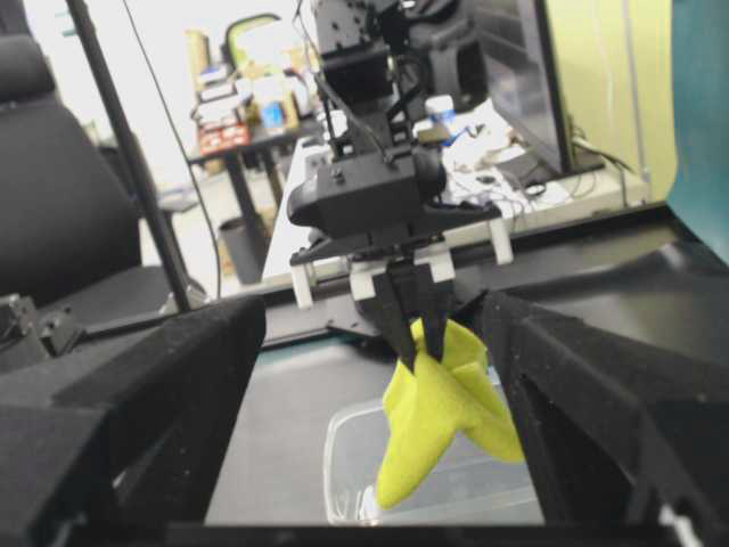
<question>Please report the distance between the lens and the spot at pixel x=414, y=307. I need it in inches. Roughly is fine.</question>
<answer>around 19 inches</answer>
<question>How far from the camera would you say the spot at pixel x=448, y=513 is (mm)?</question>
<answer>around 495 millimetres</answer>
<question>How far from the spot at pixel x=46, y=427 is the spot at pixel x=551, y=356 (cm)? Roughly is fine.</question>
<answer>around 7 centimetres</answer>
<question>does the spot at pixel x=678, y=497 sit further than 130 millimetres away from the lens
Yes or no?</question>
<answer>no</answer>
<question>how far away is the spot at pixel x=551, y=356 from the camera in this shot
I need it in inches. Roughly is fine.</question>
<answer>around 4 inches</answer>
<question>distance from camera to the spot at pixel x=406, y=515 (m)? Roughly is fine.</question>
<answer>around 0.50 metres</answer>
